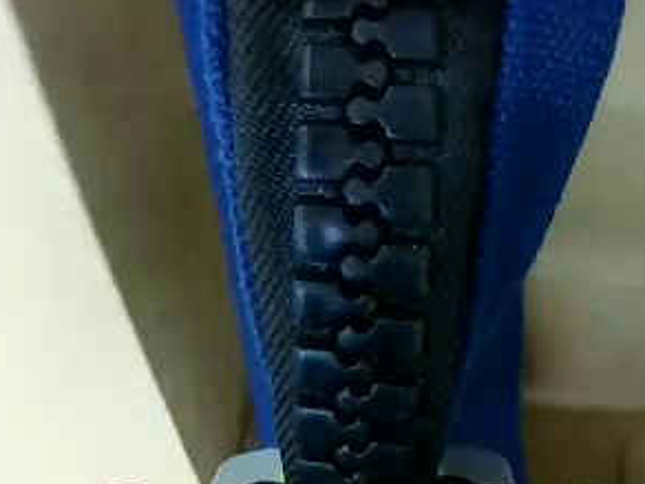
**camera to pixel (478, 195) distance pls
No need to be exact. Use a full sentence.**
Pixel (478, 195) appears at a camera distance of 8 cm.

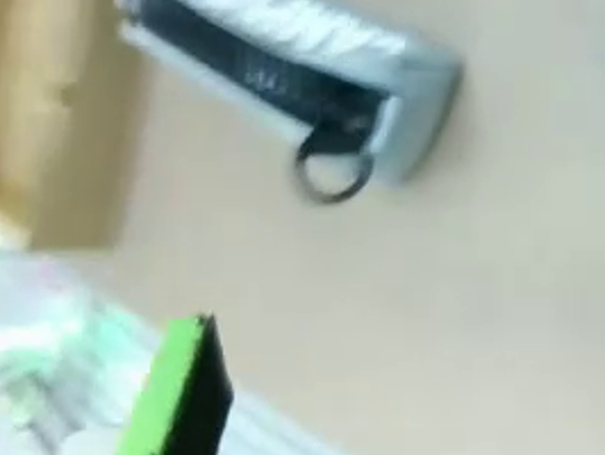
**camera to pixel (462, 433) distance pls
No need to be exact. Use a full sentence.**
Pixel (462, 433) appears at a camera distance of 47 cm.

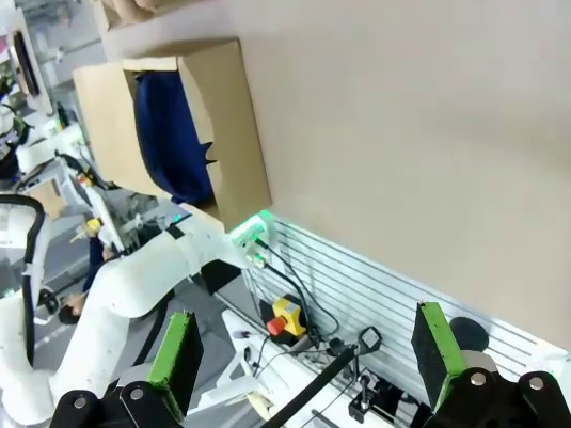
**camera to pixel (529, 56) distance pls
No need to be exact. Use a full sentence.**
Pixel (529, 56) appears at a camera distance of 22 cm.

